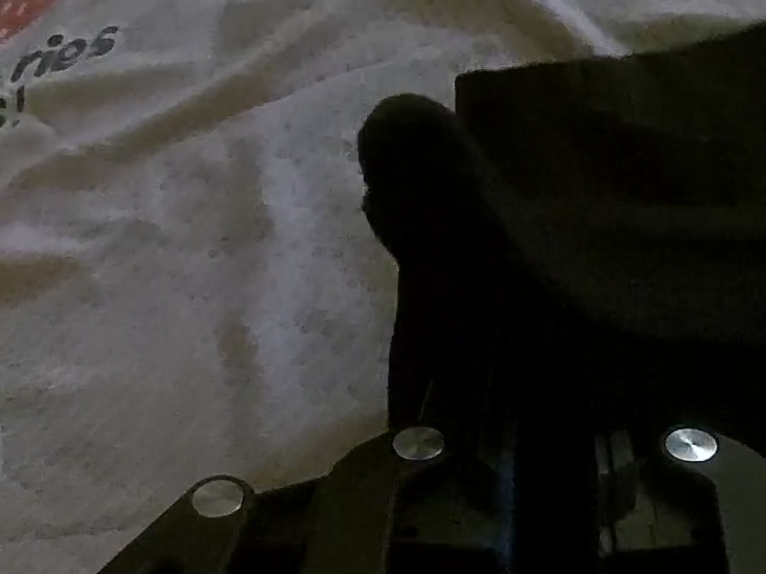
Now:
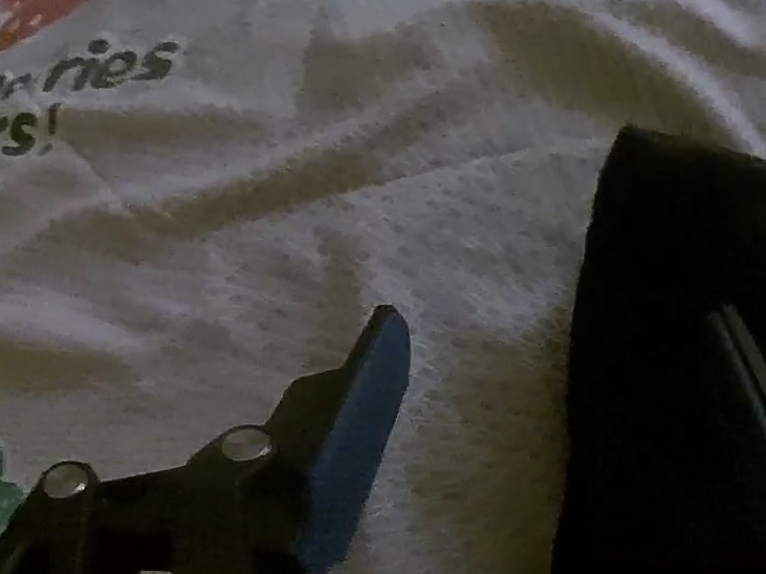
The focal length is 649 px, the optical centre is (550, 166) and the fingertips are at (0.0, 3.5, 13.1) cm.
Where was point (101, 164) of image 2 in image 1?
[59, 125]
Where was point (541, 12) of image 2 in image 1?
out of view
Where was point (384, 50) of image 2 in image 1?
[277, 1]
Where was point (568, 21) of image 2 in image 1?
out of view
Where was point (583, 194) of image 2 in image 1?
[440, 86]
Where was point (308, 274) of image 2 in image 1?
[219, 173]
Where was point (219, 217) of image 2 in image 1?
[154, 142]
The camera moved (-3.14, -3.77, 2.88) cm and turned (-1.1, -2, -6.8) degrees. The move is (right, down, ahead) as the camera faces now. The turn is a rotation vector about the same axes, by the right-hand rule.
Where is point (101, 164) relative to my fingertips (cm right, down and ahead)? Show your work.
In image 1: (59, 125)
Lens distortion: too large to triangulate
Depth ≈ 15.6 cm
Right of the camera ≈ -13.1 cm
Down from the camera ≈ -0.1 cm
Offset = (right, down, depth) - fingertips = (-13.1, -0.1, 15.6) - (0.0, 3.5, 13.1) = (-13.1, -3.6, 2.5) cm
Would closing now pinch that exact spot? no
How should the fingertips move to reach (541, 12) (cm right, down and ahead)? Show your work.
In image 1: out of view, so can't triangulate
Depth ≈ 18.6 cm
Right of the camera = (x - centre x) · depth / focal length = (541 - 550) · 18.6 / 649 = -0.3 cm
Down from the camera = (y - centre y) · depth / focal length = (12 - 166) · 18.6 / 649 = -4.4 cm
Offset = (right, down, depth) - fingertips = (-0.3, -4.4, 18.6) - (0.0, 3.5, 13.1) = (-0.3, -7.9, 5.5) cm
Would closing now pinch that exact spot? no
